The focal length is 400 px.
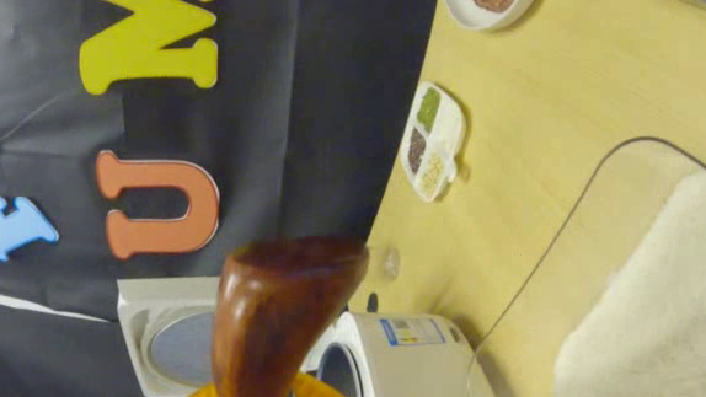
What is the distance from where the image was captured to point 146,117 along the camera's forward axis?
2.350 ft

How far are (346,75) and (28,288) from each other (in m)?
1.045

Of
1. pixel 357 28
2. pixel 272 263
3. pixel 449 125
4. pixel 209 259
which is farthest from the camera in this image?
pixel 209 259

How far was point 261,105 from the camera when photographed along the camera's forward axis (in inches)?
30.03

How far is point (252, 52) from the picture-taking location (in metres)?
0.711

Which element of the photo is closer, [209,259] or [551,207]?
[551,207]

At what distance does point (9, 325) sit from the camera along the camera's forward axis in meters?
0.833

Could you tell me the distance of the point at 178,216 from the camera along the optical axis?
32.44 inches

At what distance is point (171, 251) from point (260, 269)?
88.3 centimetres

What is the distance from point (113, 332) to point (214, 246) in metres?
0.460

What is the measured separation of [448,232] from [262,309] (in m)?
0.515

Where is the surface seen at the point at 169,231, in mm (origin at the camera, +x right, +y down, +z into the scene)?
(-417, 86, 832)

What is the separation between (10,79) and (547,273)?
40.18 inches

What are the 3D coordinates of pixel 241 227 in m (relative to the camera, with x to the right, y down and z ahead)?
(-0.249, 0.076, 0.866)

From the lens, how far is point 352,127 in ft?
2.694

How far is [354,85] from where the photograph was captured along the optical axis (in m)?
0.783

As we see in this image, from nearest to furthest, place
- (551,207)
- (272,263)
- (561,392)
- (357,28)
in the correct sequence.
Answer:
(272,263)
(561,392)
(551,207)
(357,28)

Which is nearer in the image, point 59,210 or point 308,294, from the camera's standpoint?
point 308,294

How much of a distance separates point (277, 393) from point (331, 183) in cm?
78.2

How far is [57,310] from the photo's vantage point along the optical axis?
848mm

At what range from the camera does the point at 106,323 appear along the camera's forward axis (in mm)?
894

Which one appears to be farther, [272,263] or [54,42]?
[54,42]

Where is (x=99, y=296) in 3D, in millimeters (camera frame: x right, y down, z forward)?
(-656, 299, 858)
